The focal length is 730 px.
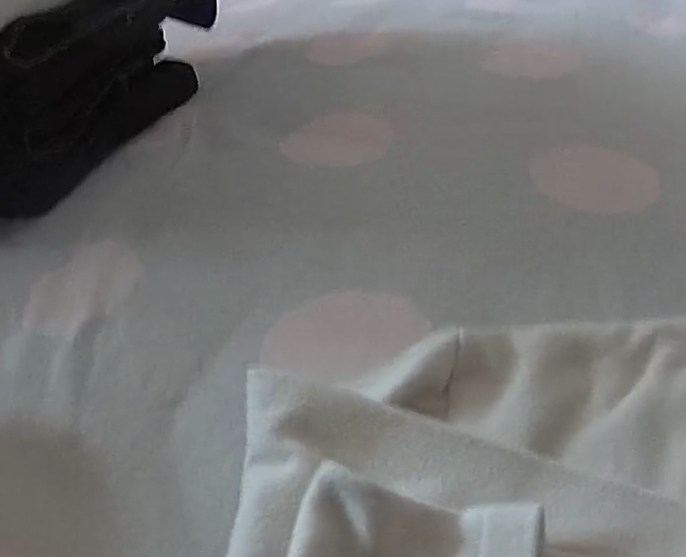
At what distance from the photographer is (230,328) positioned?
0.310 m

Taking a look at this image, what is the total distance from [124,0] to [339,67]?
17.5 centimetres

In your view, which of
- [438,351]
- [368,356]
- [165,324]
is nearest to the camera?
[438,351]

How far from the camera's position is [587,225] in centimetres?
33.8

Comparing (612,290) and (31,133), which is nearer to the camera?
(612,290)

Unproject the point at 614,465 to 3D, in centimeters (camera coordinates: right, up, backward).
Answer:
(8.8, -5.9, -22.1)

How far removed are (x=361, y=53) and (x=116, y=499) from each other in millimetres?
444

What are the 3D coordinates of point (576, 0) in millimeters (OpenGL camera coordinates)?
(229, 298, -699)

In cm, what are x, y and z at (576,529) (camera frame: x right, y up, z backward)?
(6.9, -7.3, -20.1)

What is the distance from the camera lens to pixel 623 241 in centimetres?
32.5

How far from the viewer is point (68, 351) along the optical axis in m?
0.315

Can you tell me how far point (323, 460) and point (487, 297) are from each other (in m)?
0.119

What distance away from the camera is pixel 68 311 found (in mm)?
343

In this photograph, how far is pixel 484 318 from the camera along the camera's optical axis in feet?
0.956

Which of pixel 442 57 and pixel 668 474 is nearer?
pixel 668 474

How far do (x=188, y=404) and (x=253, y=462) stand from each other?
0.199 feet

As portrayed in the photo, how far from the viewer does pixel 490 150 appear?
41.2 cm

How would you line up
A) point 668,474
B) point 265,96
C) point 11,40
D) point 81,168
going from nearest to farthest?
point 668,474, point 11,40, point 81,168, point 265,96

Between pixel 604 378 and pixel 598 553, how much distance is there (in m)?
0.080

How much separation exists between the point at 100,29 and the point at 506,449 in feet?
1.295

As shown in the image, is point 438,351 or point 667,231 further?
point 667,231

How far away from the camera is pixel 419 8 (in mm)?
703

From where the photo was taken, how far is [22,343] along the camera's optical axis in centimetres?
32.8
